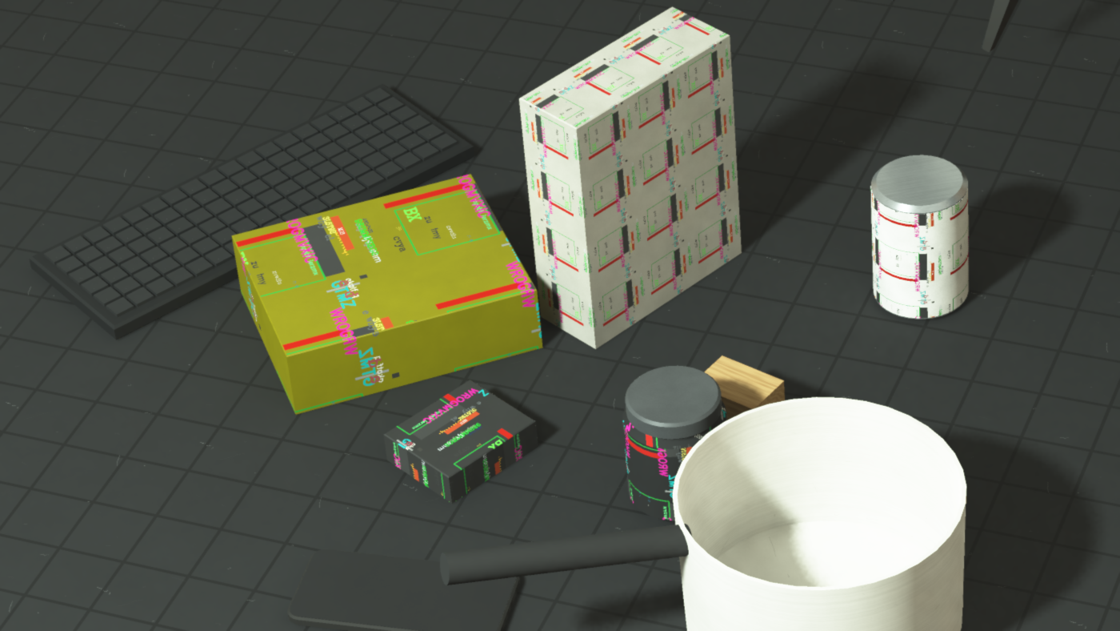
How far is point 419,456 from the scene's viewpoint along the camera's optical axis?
253.9 cm

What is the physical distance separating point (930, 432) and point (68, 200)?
0.85 m

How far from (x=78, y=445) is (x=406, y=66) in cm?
54.5

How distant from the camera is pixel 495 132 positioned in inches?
114.52

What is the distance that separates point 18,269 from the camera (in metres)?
2.81

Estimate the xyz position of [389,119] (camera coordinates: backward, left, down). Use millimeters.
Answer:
(-2906, 145, -166)

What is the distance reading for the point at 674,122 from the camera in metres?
2.62

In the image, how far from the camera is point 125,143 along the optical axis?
9.638ft

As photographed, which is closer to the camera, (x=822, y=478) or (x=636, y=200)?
(x=822, y=478)

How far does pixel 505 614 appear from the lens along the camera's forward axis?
242.5cm

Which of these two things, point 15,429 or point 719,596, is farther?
point 15,429

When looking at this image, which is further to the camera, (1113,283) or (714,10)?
(714,10)

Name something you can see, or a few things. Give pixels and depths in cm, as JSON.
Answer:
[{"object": "jar", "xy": [666, 431], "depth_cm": 244.4}]

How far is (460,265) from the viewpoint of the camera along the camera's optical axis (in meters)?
2.67

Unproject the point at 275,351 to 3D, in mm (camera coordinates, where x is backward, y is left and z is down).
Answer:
(-2648, 220, 28)

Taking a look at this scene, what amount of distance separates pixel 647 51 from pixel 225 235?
0.41 m

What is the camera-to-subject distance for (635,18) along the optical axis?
303.1 centimetres

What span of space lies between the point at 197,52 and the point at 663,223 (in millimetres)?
578
